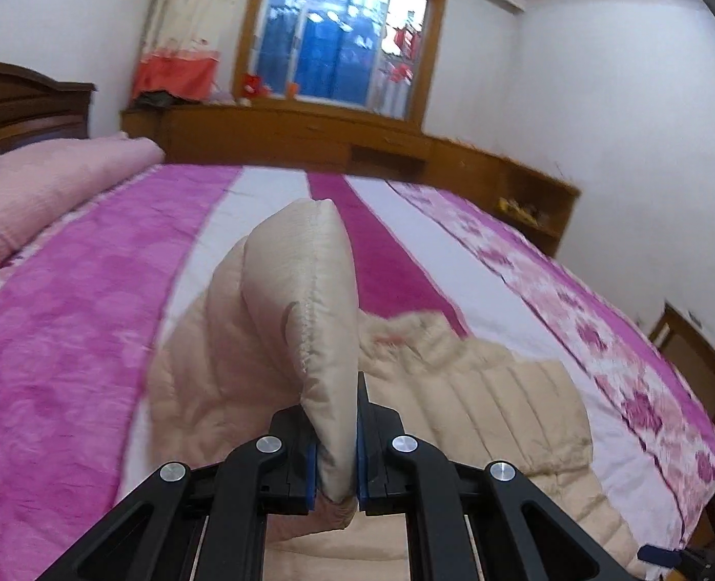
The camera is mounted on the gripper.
1. Using depth, how far is the spot at pixel (219, 126) from the spot at pixel (308, 79) in m? Tell me briefly.
Approximately 0.95 m.
2. how far the spot at pixel (606, 312) from the spot at pixel (364, 63)
(in m) Tell me briefly.
approx 2.59 m
3. How far does the spot at pixel (443, 139) lie from the point of view of this shot in m? Tell me briefly.
Maybe 2.13 m.
4. How far back from the lens is the spot at pixel (606, 312) in m? Tell me briefly.
About 0.70 m.
5. Okay, how far behind the spot at pixel (365, 354) does the spot at pixel (364, 63) sit in m? Tell me briefly.
1.85 m behind.
6. For the spot at pixel (308, 79) and the spot at pixel (219, 126), which is farther from the camera? Tell me briefly.
My answer is the spot at pixel (308, 79).
